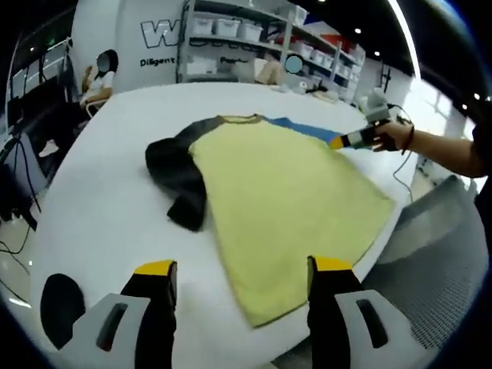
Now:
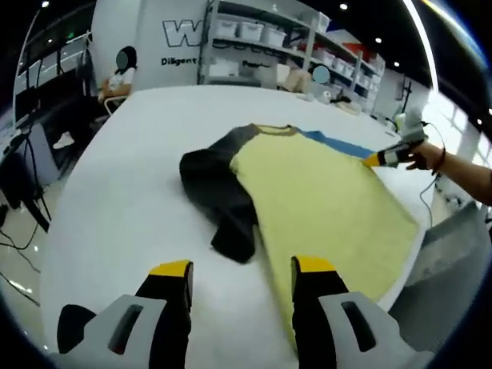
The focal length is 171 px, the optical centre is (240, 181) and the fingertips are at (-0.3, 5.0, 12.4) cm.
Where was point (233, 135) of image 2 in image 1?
[195, 125]
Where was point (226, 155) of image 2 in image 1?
[185, 143]
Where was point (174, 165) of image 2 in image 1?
[142, 155]
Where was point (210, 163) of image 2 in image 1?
[171, 150]
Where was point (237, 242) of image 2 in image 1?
[189, 214]
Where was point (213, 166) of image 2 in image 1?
[173, 153]
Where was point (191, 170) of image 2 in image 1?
[155, 158]
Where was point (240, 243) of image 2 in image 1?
[193, 216]
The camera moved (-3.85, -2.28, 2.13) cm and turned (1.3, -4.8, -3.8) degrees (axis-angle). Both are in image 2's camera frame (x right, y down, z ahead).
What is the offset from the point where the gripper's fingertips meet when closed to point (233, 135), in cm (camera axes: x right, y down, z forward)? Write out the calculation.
Match in image 1: (195, 125)
Lens distortion: too large to triangulate
Depth by eye ≈ 31.0 cm
Right of the camera ≈ -1.3 cm
Down from the camera ≈ -8.5 cm
From the fingertips = (right, down, depth) - fingertips = (-1.3, -8.5, 31.0) - (-0.3, 5.0, 12.4) = (-1.0, -13.5, 18.6) cm
Would the fingertips close on that exact spot? no
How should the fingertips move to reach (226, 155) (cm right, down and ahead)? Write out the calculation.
Match in image 1: (185, 143)
Lens distortion: too large to triangulate
Depth by eye ≈ 24.0 cm
Right of the camera = (x - centre x) · depth / focal length = (226 - 240) · 24.0 / 171 = -2.0 cm
Down from the camera = (y - centre y) · depth / focal length = (155 - 181) · 24.0 / 171 = -3.6 cm
From the fingertips = (right, down, depth) - fingertips = (-2.0, -3.6, 24.0) - (-0.3, 5.0, 12.4) = (-1.7, -8.6, 11.6) cm
Would the fingertips close on that exact spot? no
